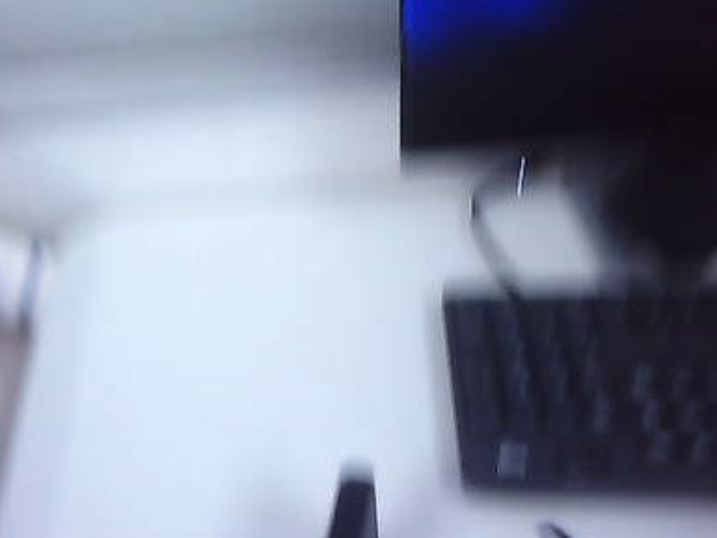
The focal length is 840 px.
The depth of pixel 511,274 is 21.8 in.
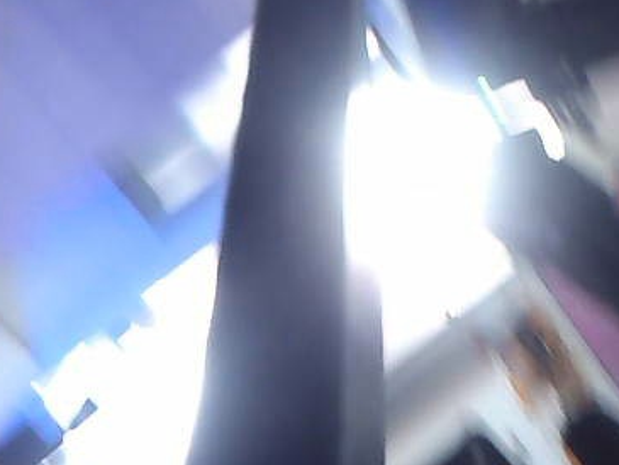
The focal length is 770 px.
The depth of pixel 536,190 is 14.9 in.
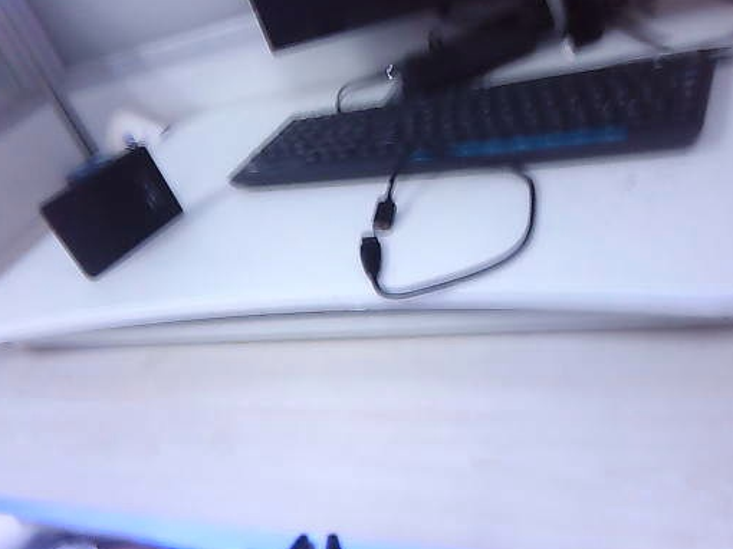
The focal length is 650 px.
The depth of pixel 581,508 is 13.2 in.
